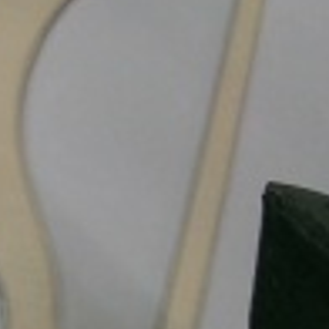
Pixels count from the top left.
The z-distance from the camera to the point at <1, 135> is 6.7 in.
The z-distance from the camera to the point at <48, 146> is 6.7 in.
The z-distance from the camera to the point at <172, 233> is 6.3 in.
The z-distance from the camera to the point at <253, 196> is 6.6 in.
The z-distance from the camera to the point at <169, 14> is 7.8 in.
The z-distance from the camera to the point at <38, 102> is 7.0 in.
